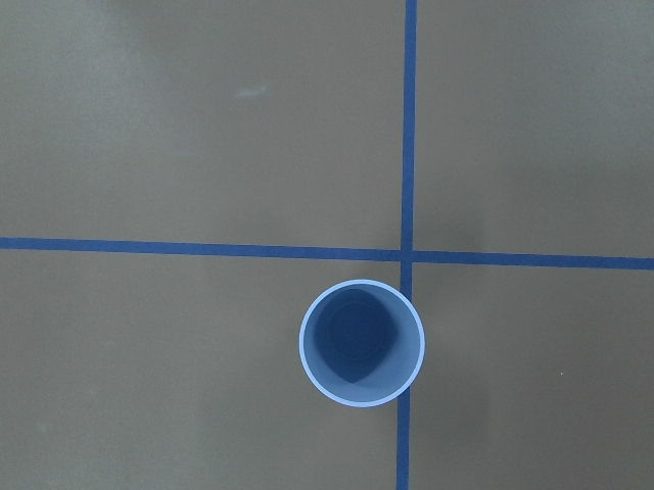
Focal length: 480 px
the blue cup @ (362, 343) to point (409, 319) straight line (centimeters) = 9.4
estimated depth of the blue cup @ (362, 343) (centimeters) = 40.0
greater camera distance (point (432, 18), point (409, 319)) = point (432, 18)
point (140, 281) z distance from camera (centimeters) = 41.0
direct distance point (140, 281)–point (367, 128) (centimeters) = 23.8
